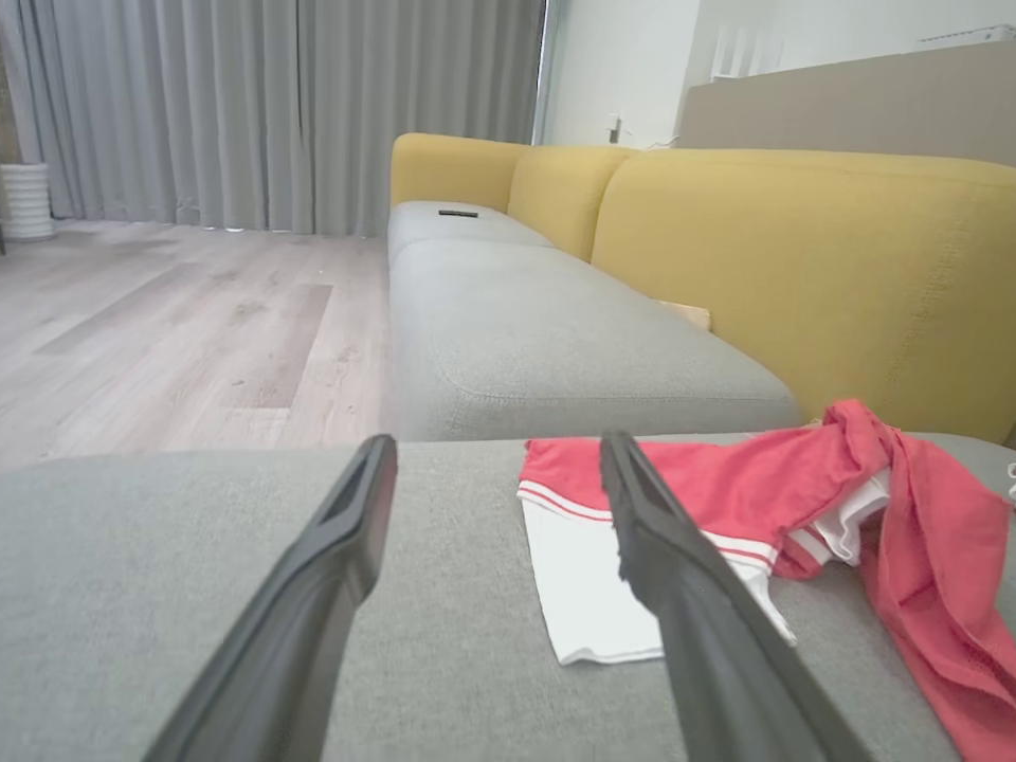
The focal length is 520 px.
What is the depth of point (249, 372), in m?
1.391
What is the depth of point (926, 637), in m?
0.257
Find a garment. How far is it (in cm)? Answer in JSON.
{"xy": [845, 490], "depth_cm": 30.0}
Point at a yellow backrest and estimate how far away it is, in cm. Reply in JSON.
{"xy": [887, 271], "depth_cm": 68.4}
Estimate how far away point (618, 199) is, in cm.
149.9
